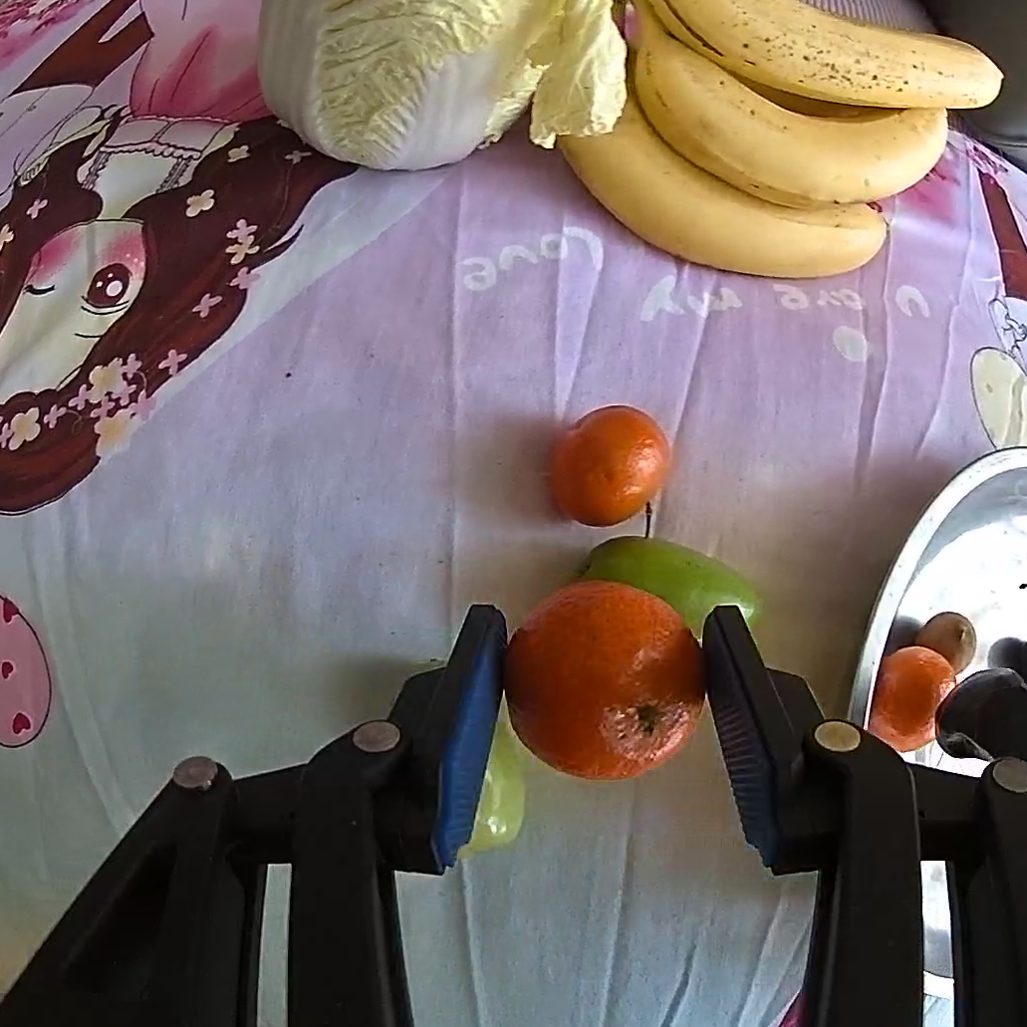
1. From the camera's view, can you rule out the tangerine seen at column 913, row 683 being to the right of the orange seen at column 604, row 683?
1. no
2. yes
1.
2. To slide the tangerine seen at column 913, row 683 toward the green fruit seen at column 670, row 571, which way do I push it, right or left, from the camera's view?
1. right
2. left
2.
3. If the orange seen at column 604, row 683 and the tangerine seen at column 913, row 683 were slid sideways until both sat on one line of sight from the camera, which would be hidden behind the other, the orange seen at column 604, row 683 or the tangerine seen at column 913, row 683?
1. the orange
2. the tangerine
2.
